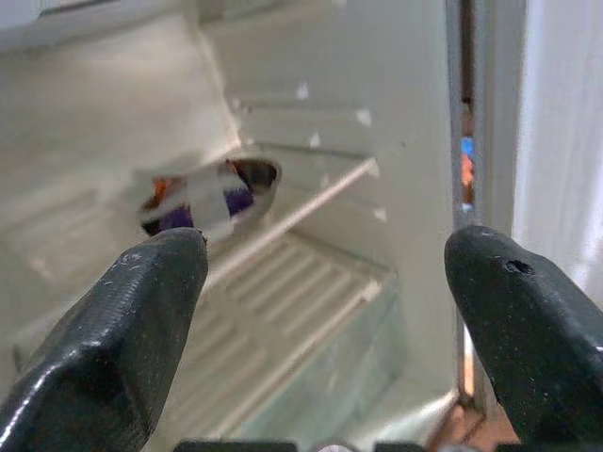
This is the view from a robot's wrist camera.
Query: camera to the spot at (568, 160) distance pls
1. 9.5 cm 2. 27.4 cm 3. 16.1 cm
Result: 2
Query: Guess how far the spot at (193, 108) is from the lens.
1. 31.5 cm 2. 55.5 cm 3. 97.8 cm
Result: 2
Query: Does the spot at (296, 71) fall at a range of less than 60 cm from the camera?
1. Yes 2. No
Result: 1
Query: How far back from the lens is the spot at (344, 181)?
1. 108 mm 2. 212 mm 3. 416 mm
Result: 3
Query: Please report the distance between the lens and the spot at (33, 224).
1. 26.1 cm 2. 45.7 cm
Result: 2
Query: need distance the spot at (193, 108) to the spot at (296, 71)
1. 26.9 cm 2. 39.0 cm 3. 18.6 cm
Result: 3
